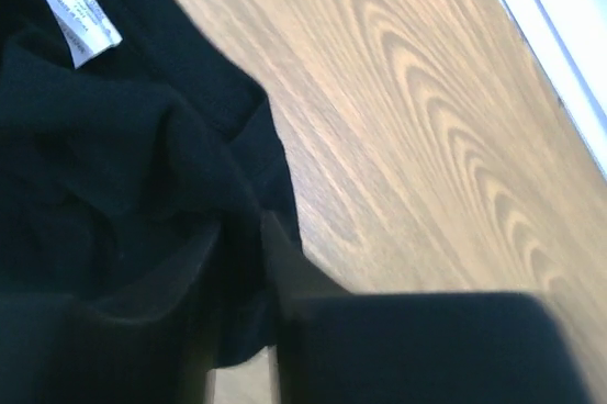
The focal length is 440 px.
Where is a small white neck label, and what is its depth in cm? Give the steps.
Position in the image: (81, 21)
Edges: (60, 28), (99, 6)
Size in pixels = √((99 - 60)² + (28 - 6)²) = 45 px
Real size ≈ 1.7 cm
Distance from the camera = focal length · real size / size in pixels = 440 · 1.7 / 45 = 16.6 cm
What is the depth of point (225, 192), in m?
0.162
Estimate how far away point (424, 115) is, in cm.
22.3
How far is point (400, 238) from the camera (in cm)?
22.6
